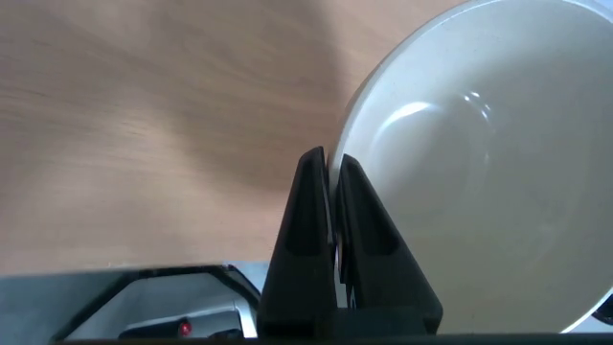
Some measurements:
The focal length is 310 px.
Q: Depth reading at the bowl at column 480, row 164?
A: roughly 18.4 cm
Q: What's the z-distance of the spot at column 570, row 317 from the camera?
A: roughly 15.4 cm
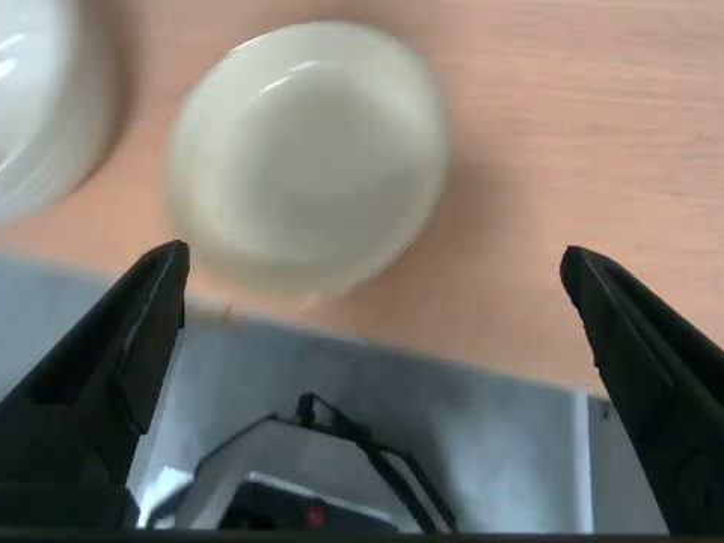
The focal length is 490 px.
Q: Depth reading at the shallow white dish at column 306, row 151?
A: roughly 25.7 cm
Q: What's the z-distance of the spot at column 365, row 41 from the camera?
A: roughly 26.8 cm
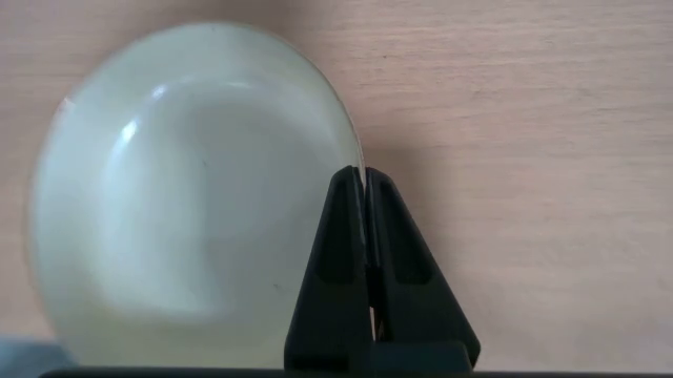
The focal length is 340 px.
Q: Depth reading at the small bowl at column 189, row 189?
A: roughly 16.0 cm
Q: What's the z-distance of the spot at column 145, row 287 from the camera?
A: roughly 15.5 cm
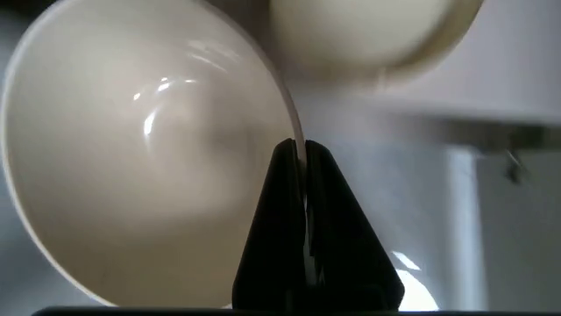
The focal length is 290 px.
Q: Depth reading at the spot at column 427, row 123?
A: roughly 41.7 cm
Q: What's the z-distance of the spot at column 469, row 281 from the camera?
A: roughly 55.2 cm
